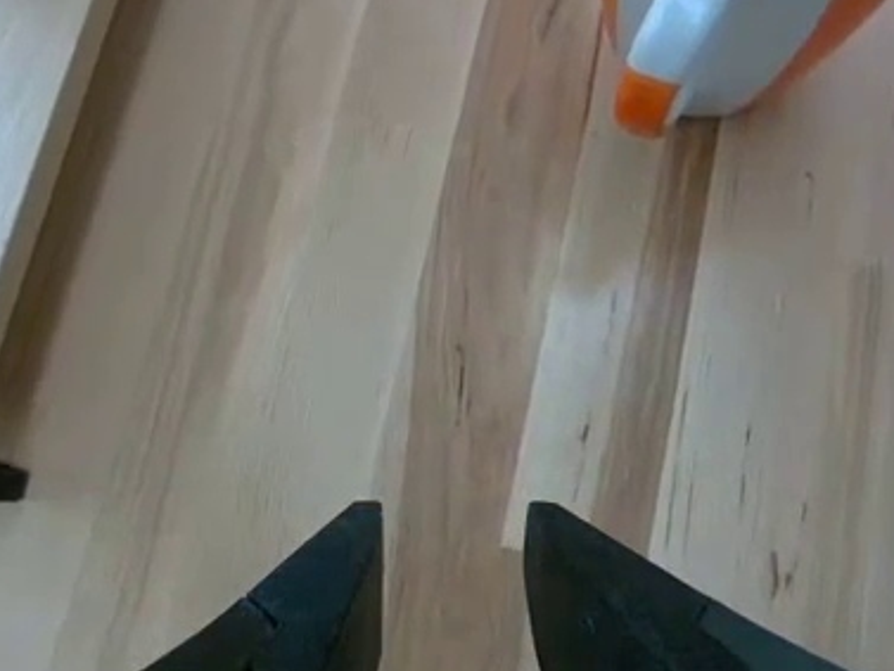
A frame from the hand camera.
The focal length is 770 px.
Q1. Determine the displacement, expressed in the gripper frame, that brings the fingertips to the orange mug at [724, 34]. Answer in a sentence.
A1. The fingertips will meet the orange mug at [724, 34] after a gripper-frame move of 6.9 centimetres right, 7.7 centimetres up and 10.6 centimetres forward.

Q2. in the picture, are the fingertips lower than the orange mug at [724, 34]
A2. Yes.

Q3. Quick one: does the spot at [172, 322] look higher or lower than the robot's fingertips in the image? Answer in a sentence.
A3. In the image, the spot at [172, 322] appears higher than the robot's fingertips.

